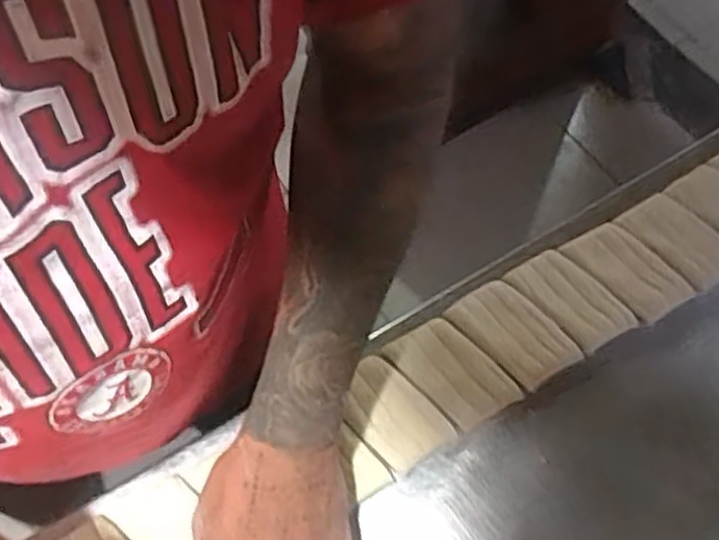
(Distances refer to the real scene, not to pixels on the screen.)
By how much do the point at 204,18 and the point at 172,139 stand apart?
0.173ft

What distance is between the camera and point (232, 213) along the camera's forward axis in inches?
14.88

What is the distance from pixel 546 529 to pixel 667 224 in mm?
269

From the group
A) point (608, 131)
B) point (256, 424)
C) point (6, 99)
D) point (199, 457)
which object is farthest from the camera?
point (608, 131)

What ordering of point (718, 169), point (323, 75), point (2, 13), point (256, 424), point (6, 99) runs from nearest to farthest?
1. point (2, 13)
2. point (6, 99)
3. point (323, 75)
4. point (256, 424)
5. point (718, 169)

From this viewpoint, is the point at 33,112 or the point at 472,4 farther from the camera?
the point at 472,4

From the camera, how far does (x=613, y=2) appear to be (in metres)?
1.609

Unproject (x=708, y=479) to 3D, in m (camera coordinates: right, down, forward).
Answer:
(0.249, 0.149, 0.545)

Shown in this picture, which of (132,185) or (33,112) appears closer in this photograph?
(33,112)

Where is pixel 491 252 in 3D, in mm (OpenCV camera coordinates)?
(278, -36, 1607)

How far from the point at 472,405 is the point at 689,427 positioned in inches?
6.35

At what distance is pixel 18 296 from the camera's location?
0.301 m

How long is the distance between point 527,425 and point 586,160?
3.916ft

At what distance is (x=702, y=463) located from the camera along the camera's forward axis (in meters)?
0.551

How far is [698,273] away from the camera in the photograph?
616mm

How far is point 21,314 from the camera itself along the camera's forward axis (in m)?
0.307

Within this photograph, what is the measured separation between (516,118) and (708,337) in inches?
46.34

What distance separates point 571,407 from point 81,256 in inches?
15.10

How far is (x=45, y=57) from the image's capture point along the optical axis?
257 millimetres

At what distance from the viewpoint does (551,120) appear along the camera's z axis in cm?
168.1

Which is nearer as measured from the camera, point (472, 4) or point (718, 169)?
point (718, 169)

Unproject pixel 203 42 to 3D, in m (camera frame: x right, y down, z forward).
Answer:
(-0.058, -0.085, 0.286)

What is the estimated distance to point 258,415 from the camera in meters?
0.448
